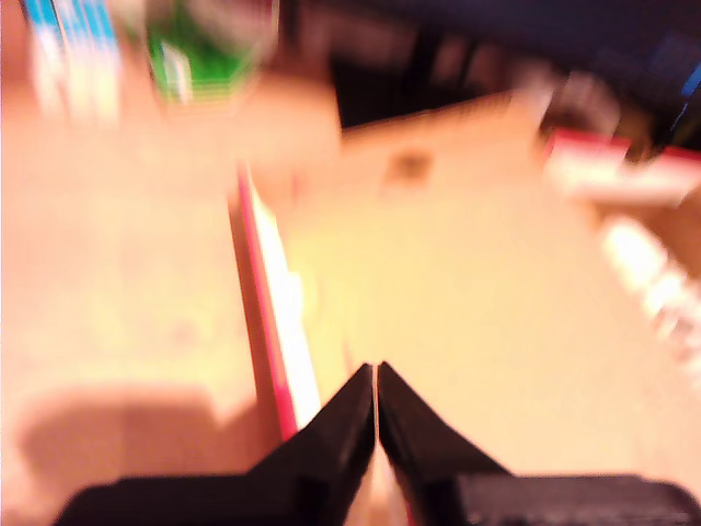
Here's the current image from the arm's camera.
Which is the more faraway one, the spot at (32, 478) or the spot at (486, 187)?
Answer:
spot at (486, 187)
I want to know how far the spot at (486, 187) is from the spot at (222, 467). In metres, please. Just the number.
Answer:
0.254
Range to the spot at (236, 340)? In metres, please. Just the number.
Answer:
0.314
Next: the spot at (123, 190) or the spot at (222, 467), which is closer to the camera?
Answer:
spot at (222, 467)
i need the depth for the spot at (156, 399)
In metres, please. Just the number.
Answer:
0.277
